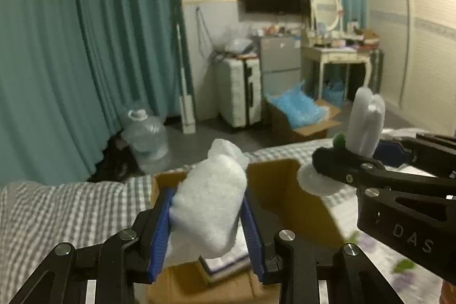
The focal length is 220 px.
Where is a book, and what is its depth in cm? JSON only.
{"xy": [225, 264], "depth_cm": 22.9}
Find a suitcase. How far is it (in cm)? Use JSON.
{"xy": [240, 90], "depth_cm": 168.1}
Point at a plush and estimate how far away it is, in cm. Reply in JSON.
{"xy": [366, 122], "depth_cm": 9.7}
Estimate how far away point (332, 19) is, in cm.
179.8
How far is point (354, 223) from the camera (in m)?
0.290
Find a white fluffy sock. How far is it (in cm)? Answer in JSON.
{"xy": [211, 201], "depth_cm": 9.3}
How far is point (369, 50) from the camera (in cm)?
166.9
